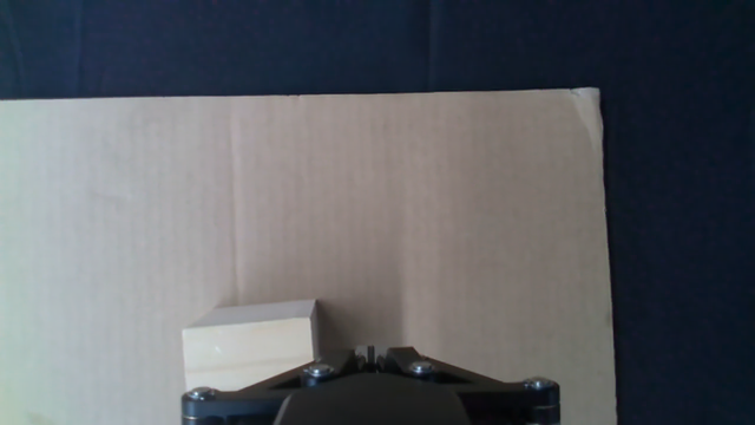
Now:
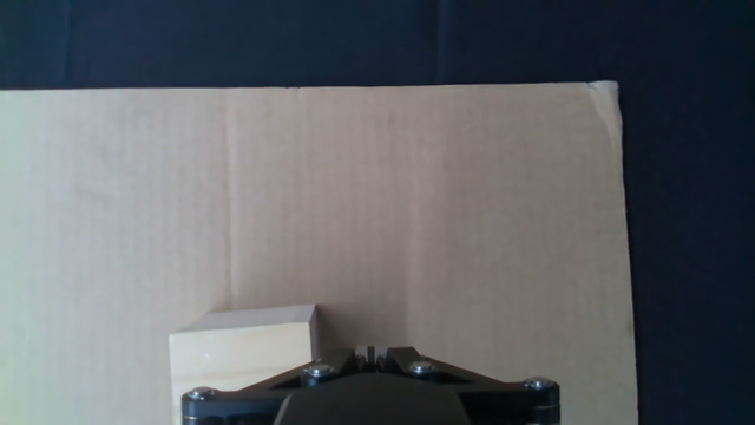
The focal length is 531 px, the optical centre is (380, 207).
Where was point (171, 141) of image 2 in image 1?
[178, 146]
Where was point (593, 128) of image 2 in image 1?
[576, 132]
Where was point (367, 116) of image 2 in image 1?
[363, 122]
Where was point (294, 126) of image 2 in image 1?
[294, 132]
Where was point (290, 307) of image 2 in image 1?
[292, 302]
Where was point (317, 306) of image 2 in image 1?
[318, 301]
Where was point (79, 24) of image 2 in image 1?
[89, 35]
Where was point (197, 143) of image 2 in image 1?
[203, 148]
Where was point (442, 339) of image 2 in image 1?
[434, 331]
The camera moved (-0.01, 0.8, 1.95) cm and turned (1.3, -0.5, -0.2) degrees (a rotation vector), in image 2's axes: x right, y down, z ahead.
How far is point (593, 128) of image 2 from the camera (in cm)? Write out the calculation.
Same point in image 1: (576, 132)
Lens distortion: small
With the camera's turn undone = (576, 132) rotated by (-1.3, 0.5, 0.2) degrees = (581, 145)
Parallax in y = 145 - 128 = 17 px
Pixels from centre = 145 - 207 = -62 px
Depth = (focal length * move down - pixels from centre * move ahead) / parallax = (531 * 0.8 - (-62) * 1.95) / 17 = (424.8 - (-120.9)) / 17 = 545.7 / 17 = 32.1 cm
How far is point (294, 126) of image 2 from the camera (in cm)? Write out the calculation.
Same point in image 1: (294, 132)
Lens distortion: small
With the camera's turn undone = (294, 132) rotated by (-1.3, 0.5, 0.2) degrees = (299, 144)
Parallax in y = 144 - 126 = 18 px
Pixels from centre = 144 - 207 = -63 px
Depth = (focal length * move down - pixels from centre * move ahead) / parallax = (531 * 0.8 - (-63) * 1.95) / 18 = (424.8 - (-122.85)) / 18 = 547.65 / 18 = 30.4 cm
